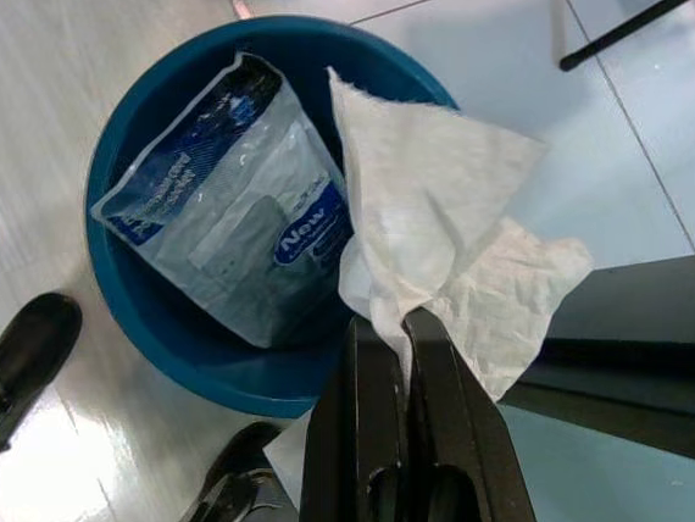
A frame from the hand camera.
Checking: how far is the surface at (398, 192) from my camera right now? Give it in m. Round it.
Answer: 0.10
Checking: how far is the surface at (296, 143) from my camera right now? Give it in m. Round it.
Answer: 0.44
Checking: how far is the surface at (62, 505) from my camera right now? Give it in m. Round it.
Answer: 0.56
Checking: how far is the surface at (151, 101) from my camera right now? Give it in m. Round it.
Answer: 0.36
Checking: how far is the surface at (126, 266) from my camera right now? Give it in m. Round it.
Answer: 0.37
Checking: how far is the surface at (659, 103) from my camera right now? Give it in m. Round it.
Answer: 0.82
